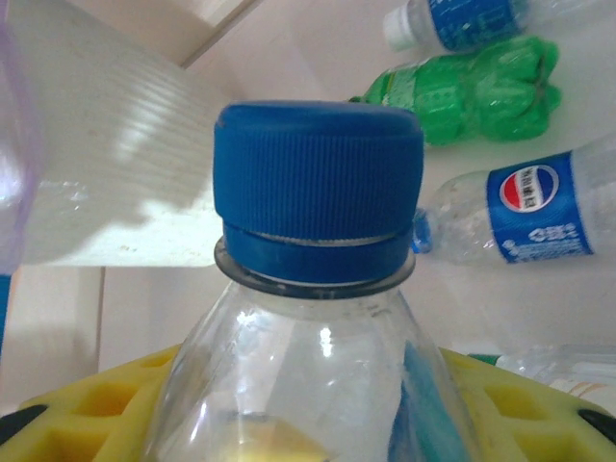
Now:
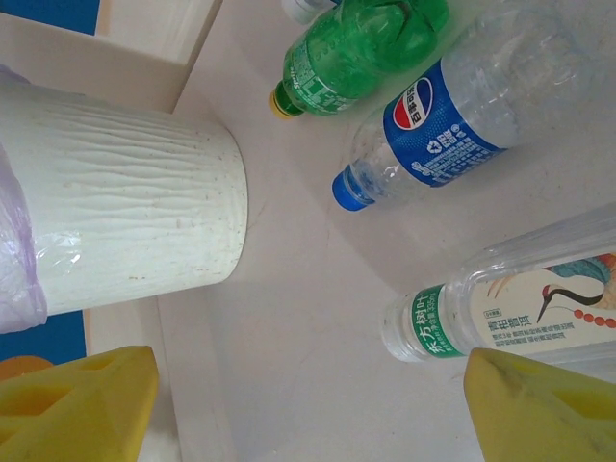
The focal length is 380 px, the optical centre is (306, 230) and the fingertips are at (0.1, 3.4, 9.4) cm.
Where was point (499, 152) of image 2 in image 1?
[589, 255]
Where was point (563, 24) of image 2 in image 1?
out of view
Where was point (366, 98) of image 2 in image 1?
[442, 147]
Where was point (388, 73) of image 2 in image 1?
[486, 138]
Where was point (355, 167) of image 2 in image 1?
[435, 218]
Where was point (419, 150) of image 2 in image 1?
[519, 232]
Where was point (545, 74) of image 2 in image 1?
out of view
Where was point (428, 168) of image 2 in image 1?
[518, 250]
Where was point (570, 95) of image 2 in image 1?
out of view
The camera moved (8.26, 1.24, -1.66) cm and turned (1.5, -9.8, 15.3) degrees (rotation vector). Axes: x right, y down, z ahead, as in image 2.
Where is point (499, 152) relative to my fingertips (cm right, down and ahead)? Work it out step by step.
Match in image 1: (589, 255)
Lens distortion: small
With the camera's turn undone = (589, 255) rotated by (-1.5, 9.8, -15.3) degrees = (702, 172)
Disparity in x = 702 − 499 = 203 px
Pixels from centre = 702 − 306 = 396 px
Depth = (focal length × move right − pixels from centre × move ahead) ÷ disparity = (380 × 8.26 − 396 × (-1.66)) ÷ 203 = (3138.8 − (-657.36)) ÷ 203 = 3796.16 ÷ 203 = 18.7 cm
Right of the camera = (x − centre x) × depth ÷ focal length = (499 − 306) × 18.7 ÷ 380 = 9.5 cm
Down from the camera = (y − centre y) × depth ÷ focal length = (152 − 230) × 18.7 ÷ 380 = -3.8 cm
Offset = (right, down, depth) − fingertips = (9.5, -3.8, 18.7) − (0.1, 3.4, 9.4) = (9.4, -7.2, 9.3) cm
Between the fingers? no
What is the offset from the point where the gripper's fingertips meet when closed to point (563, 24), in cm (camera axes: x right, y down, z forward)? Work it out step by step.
Match in image 1: out of view, so can't triangulate
Depth ≈ 15.2 cm
Right of the camera ≈ 10.4 cm
Down from the camera ≈ -8.4 cm
Offset = (right, down, depth) − fingertips = (10.4, -8.4, 15.2) − (0.1, 3.4, 9.4) = (10.3, -11.8, 5.8) cm
Between the fingers? no
